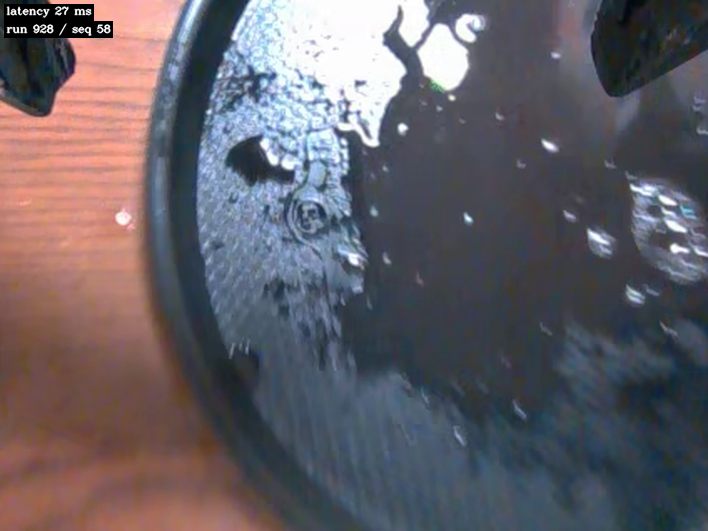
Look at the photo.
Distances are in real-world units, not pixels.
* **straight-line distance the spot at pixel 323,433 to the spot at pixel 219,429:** 4.3 cm
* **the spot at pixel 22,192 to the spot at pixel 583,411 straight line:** 25.9 cm
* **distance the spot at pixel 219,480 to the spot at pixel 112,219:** 11.7 cm
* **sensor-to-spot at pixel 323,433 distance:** 23.0 cm
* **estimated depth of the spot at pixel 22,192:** 21.2 cm
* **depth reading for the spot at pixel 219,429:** 22.5 cm
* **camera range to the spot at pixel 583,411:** 25.0 cm
